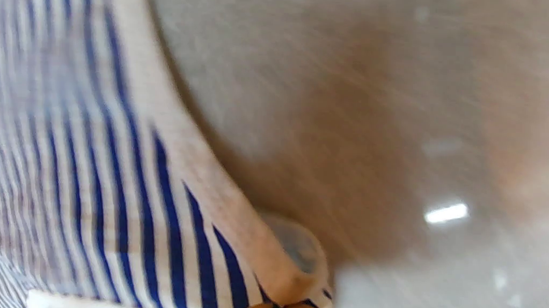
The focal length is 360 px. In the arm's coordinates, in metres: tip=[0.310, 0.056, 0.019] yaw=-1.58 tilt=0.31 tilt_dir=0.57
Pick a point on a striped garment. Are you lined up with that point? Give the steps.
Striped garment: pixel (57, 127)
Where the gripper would land: (278, 293)
Error right in the image ~ -0.081 m
Error up in the image ~ 0.042 m
Image right, in the arm's axes = (cos(yaw), sin(yaw)) = (cos(-1.58), sin(-1.58)) = (-0.009, -1.000)
Image up, in the arm's axes = (-sin(yaw), cos(yaw)) = (1.000, -0.009)
Move = error right * image right + error up * image up = -0.081 * (-0.009, -1.000) + 0.042 * (1.000, -0.009) = (0.043, 0.081) m
Target = tip + move = (0.310, 0.056) + (0.043, 0.081) = (0.353, 0.137) m
Length of the move = sqrt(0.043**2 + 0.081**2) = 0.092 m
Lined up (within 0.02 m)? 0.092 >= 0.02, so no
